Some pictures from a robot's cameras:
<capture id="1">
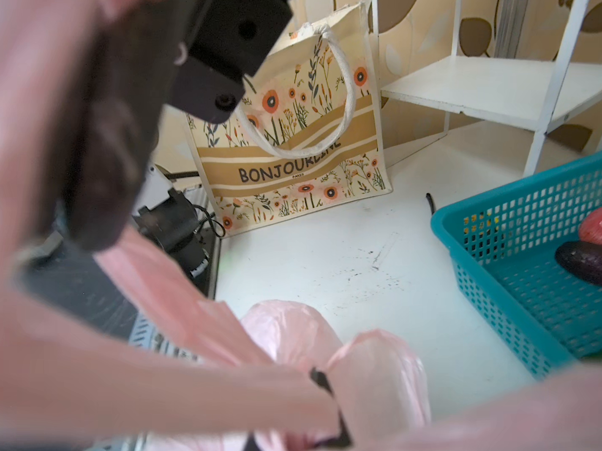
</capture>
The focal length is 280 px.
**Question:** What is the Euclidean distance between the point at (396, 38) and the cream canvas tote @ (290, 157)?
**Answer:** 0.425 metres

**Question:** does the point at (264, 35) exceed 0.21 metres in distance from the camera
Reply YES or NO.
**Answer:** NO

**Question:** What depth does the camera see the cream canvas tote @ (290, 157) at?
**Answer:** 0.437 metres

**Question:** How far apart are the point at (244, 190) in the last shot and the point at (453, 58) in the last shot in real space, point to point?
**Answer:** 0.493 metres

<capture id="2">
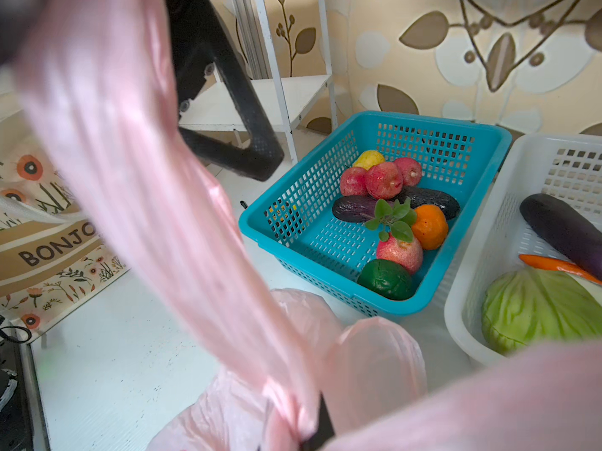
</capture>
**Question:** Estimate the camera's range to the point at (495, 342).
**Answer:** 0.271 metres

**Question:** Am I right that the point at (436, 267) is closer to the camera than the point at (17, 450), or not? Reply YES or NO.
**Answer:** YES

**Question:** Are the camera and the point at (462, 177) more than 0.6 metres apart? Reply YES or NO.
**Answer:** NO

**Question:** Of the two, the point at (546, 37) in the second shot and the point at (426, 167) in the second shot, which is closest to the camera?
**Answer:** The point at (546, 37) in the second shot

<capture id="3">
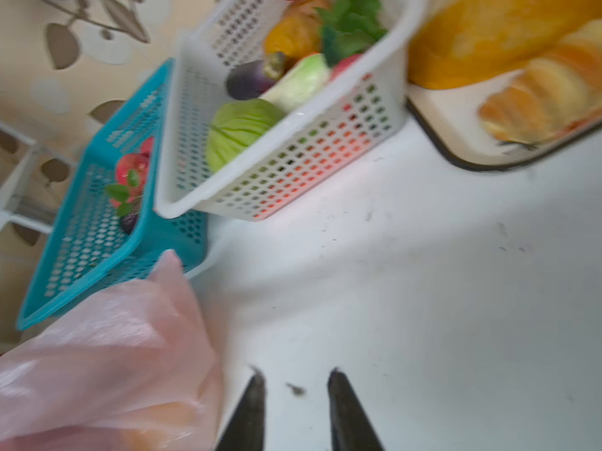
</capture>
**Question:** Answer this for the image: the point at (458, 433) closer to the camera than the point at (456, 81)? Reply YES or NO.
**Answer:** YES

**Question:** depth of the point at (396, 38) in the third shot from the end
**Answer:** 0.641 metres

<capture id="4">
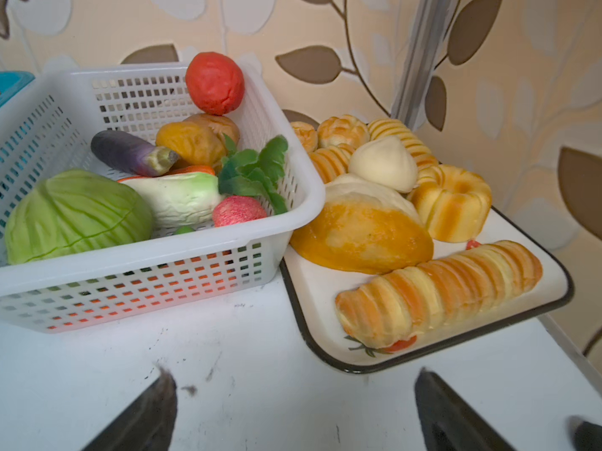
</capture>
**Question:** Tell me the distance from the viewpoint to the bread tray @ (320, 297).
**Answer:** 0.256 metres

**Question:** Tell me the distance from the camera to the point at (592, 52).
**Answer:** 0.265 metres

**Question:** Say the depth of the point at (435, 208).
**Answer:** 0.300 metres

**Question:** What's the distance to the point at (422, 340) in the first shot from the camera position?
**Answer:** 0.345 metres

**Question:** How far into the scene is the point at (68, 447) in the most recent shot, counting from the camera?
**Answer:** 0.176 metres

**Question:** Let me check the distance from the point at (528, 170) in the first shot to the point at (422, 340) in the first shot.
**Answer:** 0.246 metres

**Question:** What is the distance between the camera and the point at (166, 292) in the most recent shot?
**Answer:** 0.216 metres

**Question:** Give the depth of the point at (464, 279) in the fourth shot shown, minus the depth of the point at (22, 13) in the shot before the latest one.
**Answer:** -0.205 metres

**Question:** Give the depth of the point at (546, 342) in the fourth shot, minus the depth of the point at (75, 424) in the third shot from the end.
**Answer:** -0.110 metres

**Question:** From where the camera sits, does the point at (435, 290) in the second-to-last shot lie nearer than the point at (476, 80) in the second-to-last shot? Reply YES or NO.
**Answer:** YES

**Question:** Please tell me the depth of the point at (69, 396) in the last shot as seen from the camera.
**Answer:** 0.196 metres

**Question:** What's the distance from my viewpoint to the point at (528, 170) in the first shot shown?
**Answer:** 0.370 metres

